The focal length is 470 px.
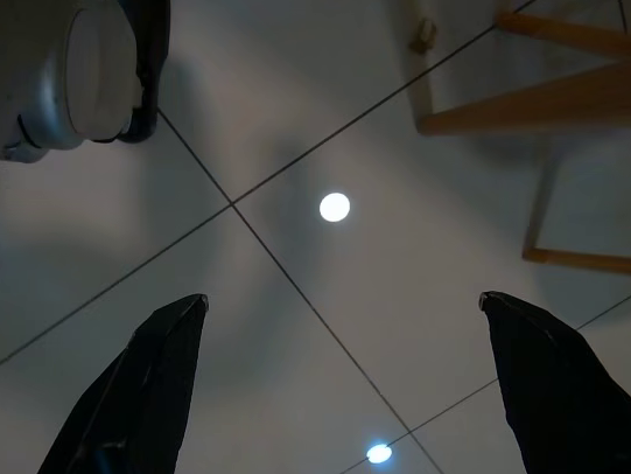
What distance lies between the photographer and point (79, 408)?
7.2 cm

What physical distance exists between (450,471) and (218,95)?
905 mm

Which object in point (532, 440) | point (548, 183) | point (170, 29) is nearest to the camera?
point (532, 440)

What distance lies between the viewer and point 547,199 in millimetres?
827

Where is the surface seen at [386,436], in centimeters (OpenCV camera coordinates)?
(14.1, 39.5, 93.9)

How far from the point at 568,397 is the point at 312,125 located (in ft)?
1.95

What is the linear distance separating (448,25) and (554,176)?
34.5 centimetres

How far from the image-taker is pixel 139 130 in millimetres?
571

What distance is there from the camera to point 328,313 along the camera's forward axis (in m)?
0.79

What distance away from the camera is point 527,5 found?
630mm

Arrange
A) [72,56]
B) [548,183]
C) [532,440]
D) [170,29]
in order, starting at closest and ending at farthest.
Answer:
[532,440], [72,56], [170,29], [548,183]

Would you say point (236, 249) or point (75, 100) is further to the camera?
point (236, 249)

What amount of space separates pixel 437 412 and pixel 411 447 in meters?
0.10

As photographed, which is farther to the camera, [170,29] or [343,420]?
[343,420]

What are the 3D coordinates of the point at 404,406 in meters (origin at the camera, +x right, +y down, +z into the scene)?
(0.172, 0.330, 0.920)

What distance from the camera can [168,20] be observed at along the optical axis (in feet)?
1.76

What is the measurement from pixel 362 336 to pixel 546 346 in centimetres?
76.5

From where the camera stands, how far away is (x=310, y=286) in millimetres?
762

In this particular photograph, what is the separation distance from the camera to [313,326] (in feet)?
2.65

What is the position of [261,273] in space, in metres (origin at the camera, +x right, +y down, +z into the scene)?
(-0.085, 0.058, 0.744)

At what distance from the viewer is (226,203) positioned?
26.16 inches

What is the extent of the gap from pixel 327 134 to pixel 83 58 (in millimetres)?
441
